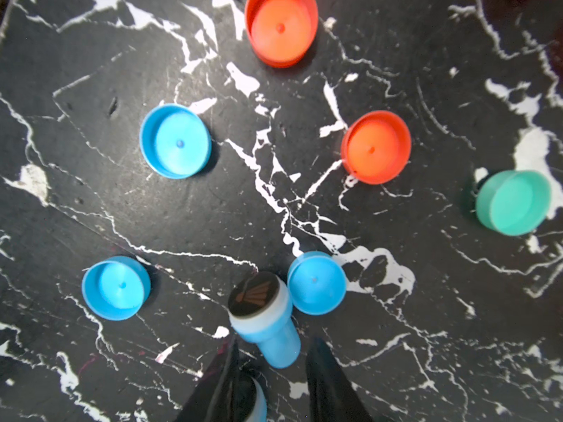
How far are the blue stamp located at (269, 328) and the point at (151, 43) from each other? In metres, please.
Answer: 0.110 m.
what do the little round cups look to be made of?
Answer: They look like moulded plastic.
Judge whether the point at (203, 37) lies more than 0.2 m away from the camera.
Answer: No.
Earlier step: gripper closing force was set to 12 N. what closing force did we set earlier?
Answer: 12 N
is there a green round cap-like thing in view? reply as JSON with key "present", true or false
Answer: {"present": true}
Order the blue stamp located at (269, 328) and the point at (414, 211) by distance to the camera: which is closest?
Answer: The blue stamp located at (269, 328).
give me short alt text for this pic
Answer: Small colourful round caps scattered on a dark, white-veined surface, with gripper fingers at the bottom edge.
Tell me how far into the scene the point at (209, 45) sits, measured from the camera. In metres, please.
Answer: 0.091 m.
